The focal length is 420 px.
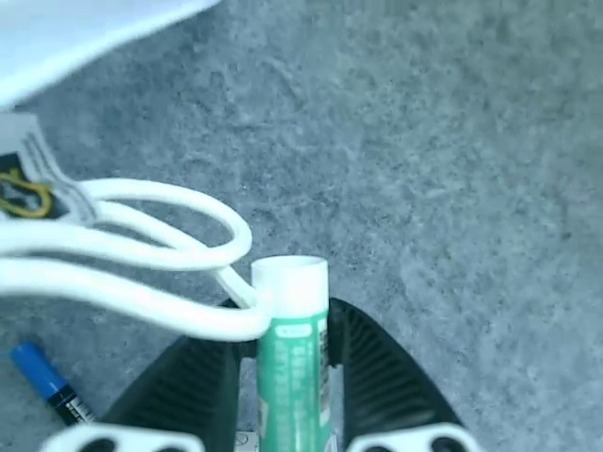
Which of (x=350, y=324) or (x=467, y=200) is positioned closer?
(x=350, y=324)

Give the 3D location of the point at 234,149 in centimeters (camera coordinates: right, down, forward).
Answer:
(-3.3, -3.2, 17.6)

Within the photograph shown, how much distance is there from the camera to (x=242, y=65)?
0.567ft

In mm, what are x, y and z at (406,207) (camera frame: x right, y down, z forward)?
(40, -8, 180)

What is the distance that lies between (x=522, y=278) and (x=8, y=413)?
23.3cm

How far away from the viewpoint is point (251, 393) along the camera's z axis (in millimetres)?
188

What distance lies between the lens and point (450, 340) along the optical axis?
0.186m

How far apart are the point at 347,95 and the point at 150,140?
0.273 feet

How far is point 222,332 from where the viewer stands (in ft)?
0.331

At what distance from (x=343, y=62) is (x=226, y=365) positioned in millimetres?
129

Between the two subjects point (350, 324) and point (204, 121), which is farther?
point (204, 121)

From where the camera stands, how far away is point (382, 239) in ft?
0.595

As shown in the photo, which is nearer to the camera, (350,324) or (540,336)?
(350,324)

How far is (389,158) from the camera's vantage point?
17.8 cm

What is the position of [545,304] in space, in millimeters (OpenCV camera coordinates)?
(101, 34, 186)

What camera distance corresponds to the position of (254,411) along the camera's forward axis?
0.620 feet

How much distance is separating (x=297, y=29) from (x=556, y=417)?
7.97 inches

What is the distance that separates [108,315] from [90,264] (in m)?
0.023

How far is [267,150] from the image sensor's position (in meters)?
0.177

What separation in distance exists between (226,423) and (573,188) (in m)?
0.169

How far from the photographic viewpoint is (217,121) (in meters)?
0.175
